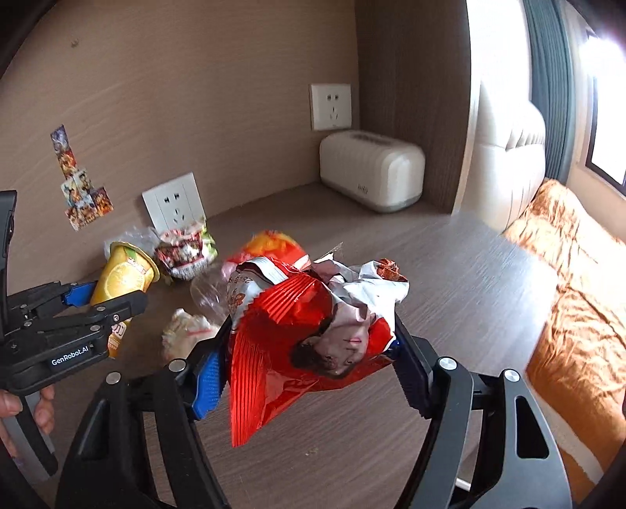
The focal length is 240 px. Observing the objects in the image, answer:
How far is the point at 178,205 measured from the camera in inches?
12.49

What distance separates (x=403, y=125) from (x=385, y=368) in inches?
14.19

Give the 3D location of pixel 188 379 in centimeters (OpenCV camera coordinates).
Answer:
(-4.2, 4.1, 6.6)

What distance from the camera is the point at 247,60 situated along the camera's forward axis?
0.252 m

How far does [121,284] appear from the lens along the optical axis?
0.142 m

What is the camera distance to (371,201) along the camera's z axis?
13.20 inches

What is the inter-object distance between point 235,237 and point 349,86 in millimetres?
333

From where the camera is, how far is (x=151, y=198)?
28.6cm

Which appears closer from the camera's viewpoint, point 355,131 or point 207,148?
point 207,148

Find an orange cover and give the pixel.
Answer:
(567, 282)

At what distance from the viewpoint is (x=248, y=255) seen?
0.215 m

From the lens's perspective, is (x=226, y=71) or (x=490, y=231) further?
(x=490, y=231)

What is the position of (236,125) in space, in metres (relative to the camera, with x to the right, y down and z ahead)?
(-0.113, -0.197, 0.308)

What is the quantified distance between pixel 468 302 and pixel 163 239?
0.334 meters

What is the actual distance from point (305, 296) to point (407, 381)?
0.051m

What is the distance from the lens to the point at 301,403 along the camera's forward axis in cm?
15.2

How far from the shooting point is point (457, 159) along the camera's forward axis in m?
0.281

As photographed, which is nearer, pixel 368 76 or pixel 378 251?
pixel 378 251

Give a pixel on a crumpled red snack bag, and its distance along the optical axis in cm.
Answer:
[308, 336], 8.2 cm
